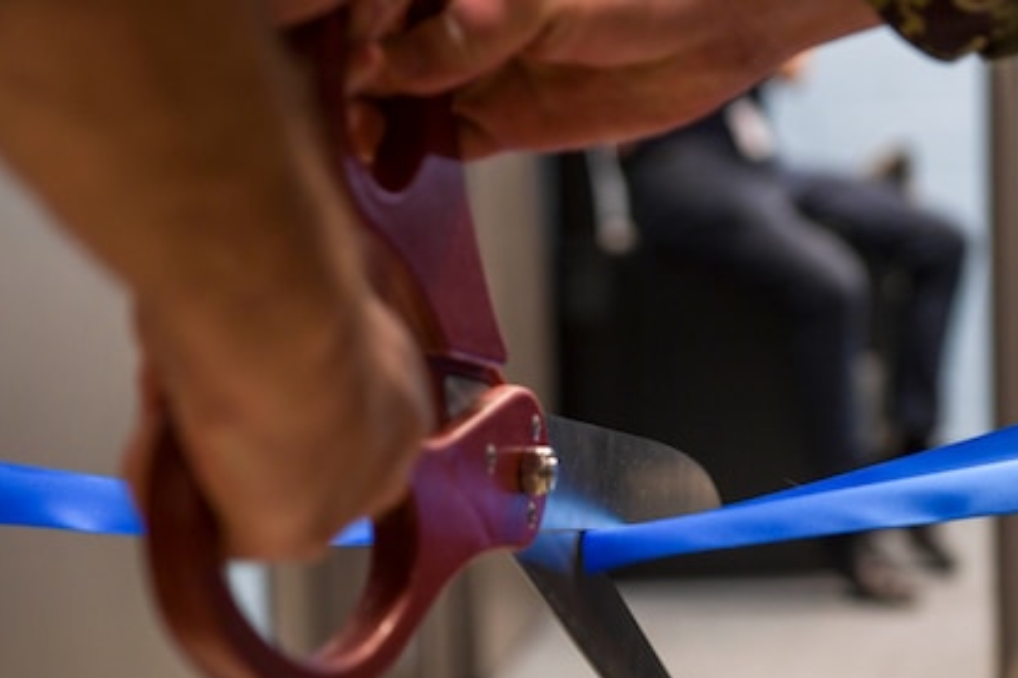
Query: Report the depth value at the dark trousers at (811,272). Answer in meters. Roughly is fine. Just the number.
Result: 3.75
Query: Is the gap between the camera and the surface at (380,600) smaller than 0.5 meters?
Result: No.
